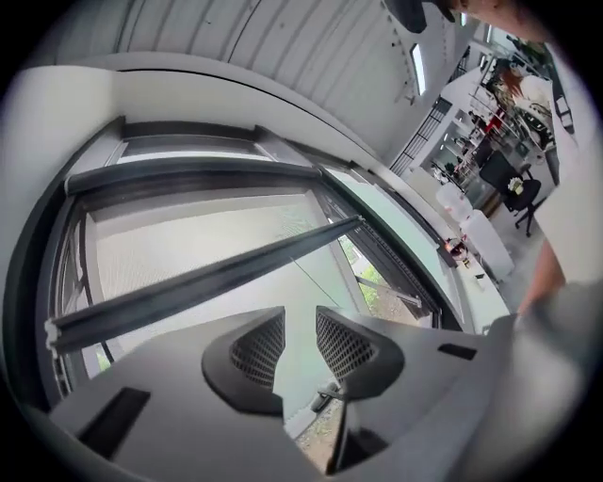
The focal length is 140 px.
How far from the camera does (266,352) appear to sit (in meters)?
0.080

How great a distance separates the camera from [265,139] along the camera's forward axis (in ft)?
2.755

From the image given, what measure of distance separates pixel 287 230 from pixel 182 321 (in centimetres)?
43.2

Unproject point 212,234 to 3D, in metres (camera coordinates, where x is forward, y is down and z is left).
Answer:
(0.363, -0.012, 0.248)

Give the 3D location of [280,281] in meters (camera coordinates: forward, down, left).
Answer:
(0.438, 0.136, 0.064)

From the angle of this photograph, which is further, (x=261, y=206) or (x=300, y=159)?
(x=300, y=159)

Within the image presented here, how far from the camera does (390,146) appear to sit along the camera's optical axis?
2919mm

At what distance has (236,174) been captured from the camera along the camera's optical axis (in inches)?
14.02

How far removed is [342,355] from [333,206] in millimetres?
602

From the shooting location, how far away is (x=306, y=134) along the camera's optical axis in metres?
1.219

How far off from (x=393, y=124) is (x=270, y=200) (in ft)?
11.540

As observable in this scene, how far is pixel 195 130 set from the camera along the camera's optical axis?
61.9cm

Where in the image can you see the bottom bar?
[207, 280]

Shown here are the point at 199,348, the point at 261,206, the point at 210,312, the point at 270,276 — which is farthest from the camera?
the point at 261,206

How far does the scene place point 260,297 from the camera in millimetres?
379

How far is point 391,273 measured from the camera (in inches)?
20.21

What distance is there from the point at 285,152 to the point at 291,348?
91.4 centimetres
